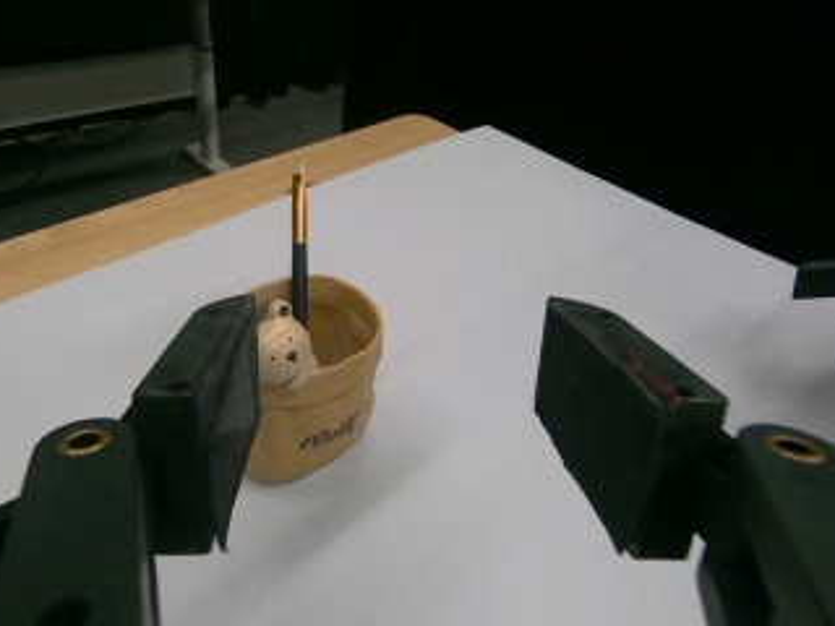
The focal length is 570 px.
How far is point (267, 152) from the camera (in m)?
2.02
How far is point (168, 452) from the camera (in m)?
0.07
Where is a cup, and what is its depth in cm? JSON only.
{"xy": [314, 416], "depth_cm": 26.1}
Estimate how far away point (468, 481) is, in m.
0.30
